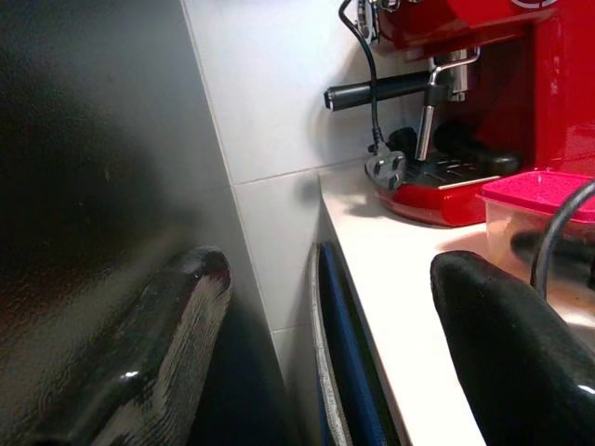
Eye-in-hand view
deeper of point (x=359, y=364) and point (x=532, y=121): point (x=532, y=121)
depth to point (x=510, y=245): 266 millimeters
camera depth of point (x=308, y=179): 609 millimeters
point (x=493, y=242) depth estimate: 286 millimeters
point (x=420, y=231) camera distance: 400 millimeters
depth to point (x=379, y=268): 340 millimeters
